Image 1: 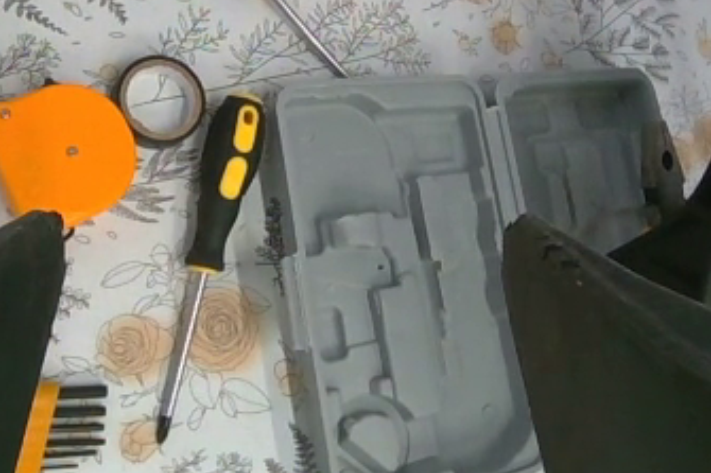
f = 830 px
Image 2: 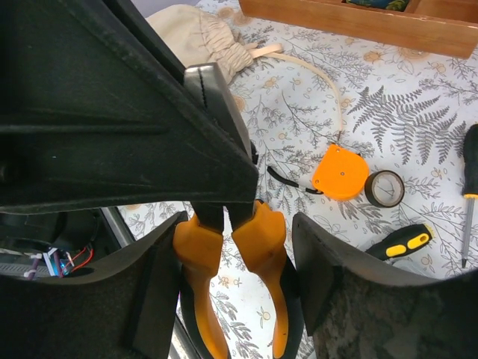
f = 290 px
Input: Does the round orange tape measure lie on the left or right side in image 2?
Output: Right.
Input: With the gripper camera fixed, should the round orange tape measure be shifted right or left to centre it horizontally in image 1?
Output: Right.
